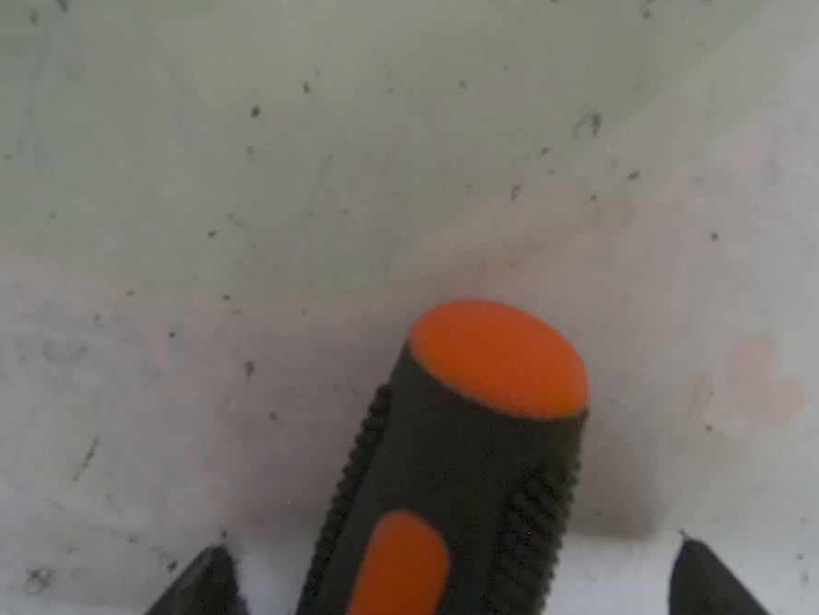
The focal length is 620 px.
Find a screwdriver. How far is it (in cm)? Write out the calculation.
Pixel: (452, 501)
Endpoints: (321, 532), (544, 597)
Span in the image = √((544 − 321)² + (597 − 532)²) = 232 px
Actual span ≈ 2.8 cm
Depth = focal length × actual span / span in the image = 620 × 2.8 / 232 = 7.5 cm
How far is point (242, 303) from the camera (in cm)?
9.0
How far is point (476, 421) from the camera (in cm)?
6.9
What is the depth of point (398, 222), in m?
0.09
